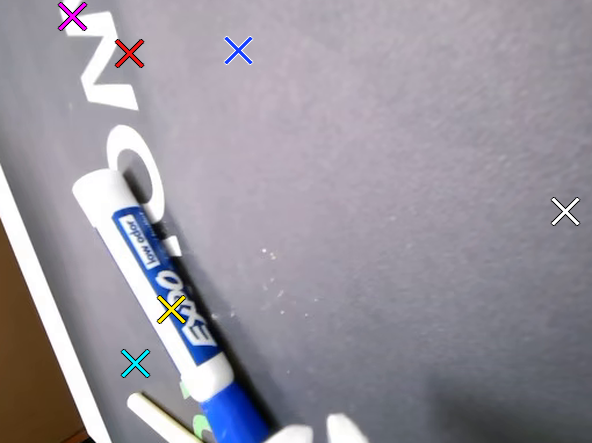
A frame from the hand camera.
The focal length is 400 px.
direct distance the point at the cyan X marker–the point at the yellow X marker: 0.112 meters.
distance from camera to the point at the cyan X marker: 0.229 meters.
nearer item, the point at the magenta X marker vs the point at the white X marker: The point at the white X marker.
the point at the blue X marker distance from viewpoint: 0.099 meters.
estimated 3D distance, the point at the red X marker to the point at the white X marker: 0.128 meters.
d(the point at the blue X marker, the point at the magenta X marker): 0.089 meters.
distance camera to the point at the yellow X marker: 0.142 meters.
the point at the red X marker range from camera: 0.132 meters.
